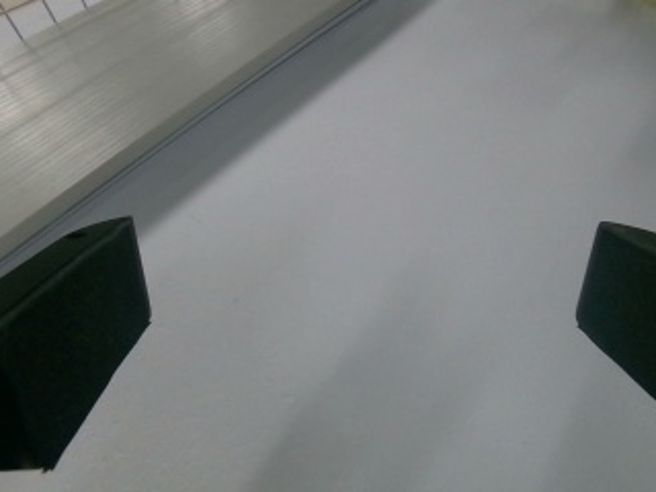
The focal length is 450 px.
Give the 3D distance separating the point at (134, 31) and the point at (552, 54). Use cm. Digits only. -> 27.3
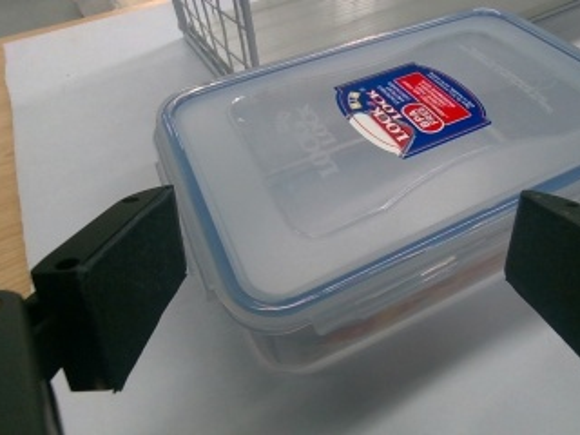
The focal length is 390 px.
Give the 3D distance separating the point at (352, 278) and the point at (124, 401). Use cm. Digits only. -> 11.1
